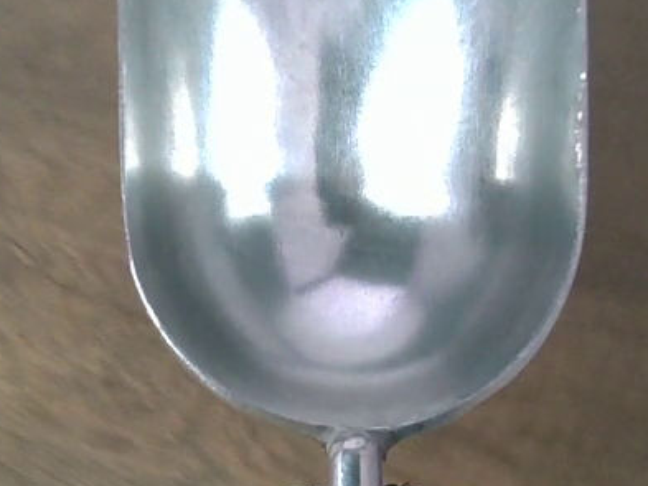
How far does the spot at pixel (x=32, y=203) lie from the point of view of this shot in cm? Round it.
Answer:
20
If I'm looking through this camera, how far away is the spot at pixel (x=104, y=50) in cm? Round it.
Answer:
22
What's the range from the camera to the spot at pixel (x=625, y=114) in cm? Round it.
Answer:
18
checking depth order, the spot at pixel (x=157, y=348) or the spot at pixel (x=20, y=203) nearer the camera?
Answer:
spot at pixel (x=157, y=348)
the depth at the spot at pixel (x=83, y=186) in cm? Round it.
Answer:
20
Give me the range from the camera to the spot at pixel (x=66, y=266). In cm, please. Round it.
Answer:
19
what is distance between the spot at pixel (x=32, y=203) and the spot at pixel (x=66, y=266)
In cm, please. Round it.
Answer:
3
